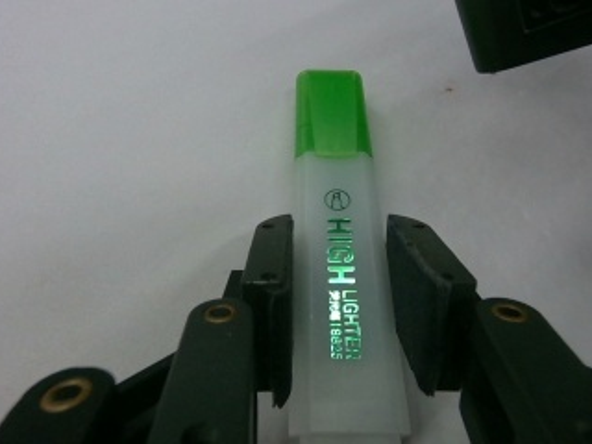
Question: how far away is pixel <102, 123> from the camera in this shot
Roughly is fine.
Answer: 6 in

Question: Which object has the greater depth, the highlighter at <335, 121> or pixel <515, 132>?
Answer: Pixel <515, 132>

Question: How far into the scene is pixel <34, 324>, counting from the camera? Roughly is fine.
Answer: 4 in

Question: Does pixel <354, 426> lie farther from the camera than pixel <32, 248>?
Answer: No

